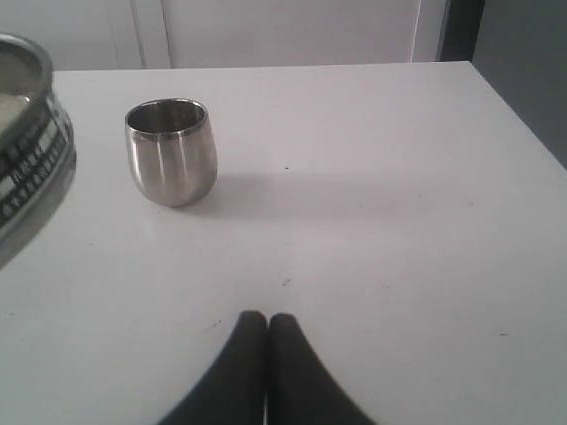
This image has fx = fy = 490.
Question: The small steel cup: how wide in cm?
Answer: 7.2 centimeters

